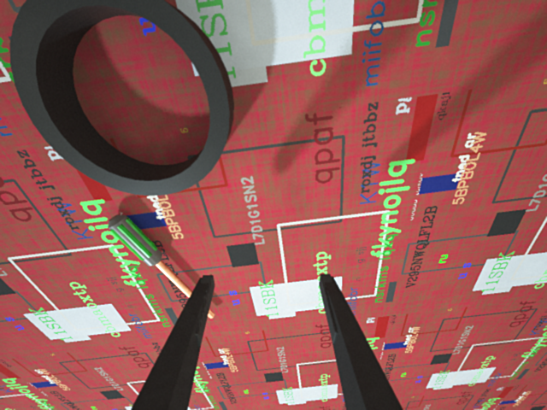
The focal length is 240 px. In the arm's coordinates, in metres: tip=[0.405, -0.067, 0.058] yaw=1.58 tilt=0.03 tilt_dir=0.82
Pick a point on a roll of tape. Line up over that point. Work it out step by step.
Roll of tape: pixel (61, 110)
Spot straight below the gripper: (265, 234)
Error right in the image ~ -0.103 m
Error up in the image ~ 0.093 m
Image right, in the arm's axes = (cos(yaw), sin(yaw)) = (cos(1.58), sin(1.58)) = (-0.009, 1.000)
Image up, in the arm's axes = (-sin(yaw), cos(yaw)) = (-1.000, -0.009)
Move = error right * image right + error up * image up = -0.103 * (-0.009, 1.000) + 0.093 * (-1.000, -0.009) = (-0.092, -0.104) m
New position = tip + move = (0.405, -0.067) + (-0.092, -0.104) = (0.313, -0.171) m
Distance to move = sqrt((-0.092)**2 + (-0.104)**2) = 0.139 m
Lined up before moving (within 0.02 m)? 0.139 >= 0.02, so no
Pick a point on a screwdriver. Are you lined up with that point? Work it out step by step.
Screwdriver: pixel (144, 248)
Spot straight below the gripper: (265, 234)
Error right in the image ~ -0.088 m
Error up in the image ~ -0.001 m
Image right, in the arm's axes = (cos(yaw), sin(yaw)) = (cos(1.58), sin(1.58)) = (-0.009, 1.000)
Image up, in the arm's axes = (-sin(yaw), cos(yaw)) = (-1.000, -0.009)
Move = error right * image right + error up * image up = -0.088 * (-0.009, 1.000) + (-0.001) * (-1.000, -0.009) = (0.002, -0.088) m
New position = tip + move = (0.405, -0.067) + (0.002, -0.088) = (0.407, -0.155) m
Distance to move = sqrt(0.002**2 + (-0.088)**2) = 0.088 m
Lined up (within 0.02 m)? 0.088 >= 0.02, so no
